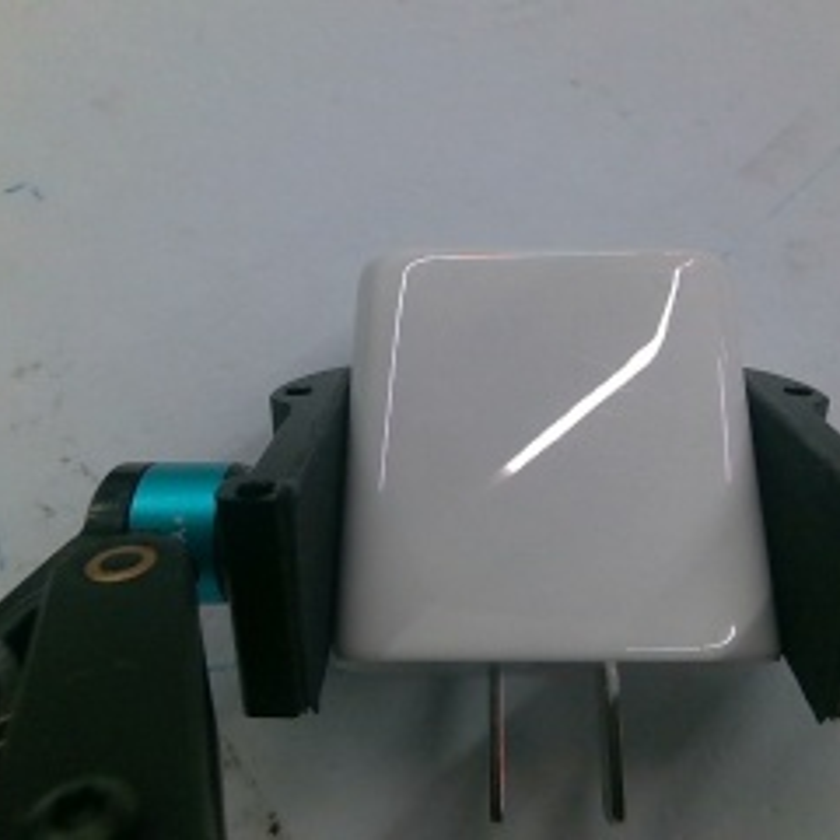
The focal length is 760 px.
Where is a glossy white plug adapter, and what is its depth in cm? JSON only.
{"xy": [558, 544], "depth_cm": 7.3}
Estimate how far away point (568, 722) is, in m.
0.10
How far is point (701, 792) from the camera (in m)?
0.10
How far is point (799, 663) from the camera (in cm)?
7.3
